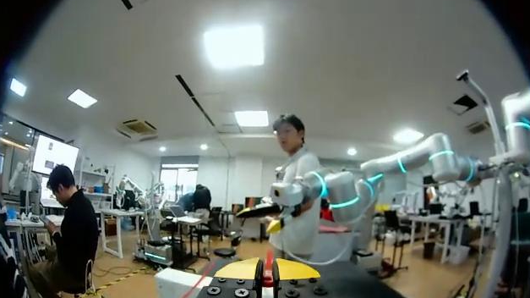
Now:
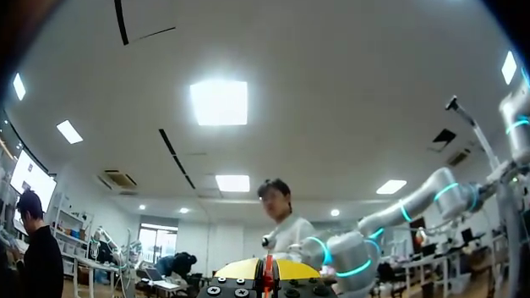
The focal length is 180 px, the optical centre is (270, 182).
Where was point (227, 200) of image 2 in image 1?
[246, 134]
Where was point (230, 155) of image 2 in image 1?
[248, 92]
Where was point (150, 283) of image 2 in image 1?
[174, 220]
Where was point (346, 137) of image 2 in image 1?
[364, 81]
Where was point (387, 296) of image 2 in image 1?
[391, 245]
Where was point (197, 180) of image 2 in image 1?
[216, 118]
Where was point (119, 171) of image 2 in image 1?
[138, 120]
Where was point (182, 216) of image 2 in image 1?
[202, 153]
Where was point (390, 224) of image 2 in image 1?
[388, 172]
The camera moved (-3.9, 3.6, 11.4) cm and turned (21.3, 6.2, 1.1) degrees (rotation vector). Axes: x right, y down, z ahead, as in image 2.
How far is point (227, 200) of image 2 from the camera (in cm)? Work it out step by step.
Same point in image 1: (246, 134)
Lens distortion: small
Without the rotation = (246, 134) rotated by (-21.3, -6.2, -1.1) degrees = (226, 203)
Shift in y = 203 - 200 = 3 px, too small to triangulate
Depth by eye ≈ 382.6 cm
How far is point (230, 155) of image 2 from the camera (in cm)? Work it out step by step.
Same point in image 1: (248, 92)
Lens distortion: too large to triangulate
Depth by eye ≈ 257.3 cm
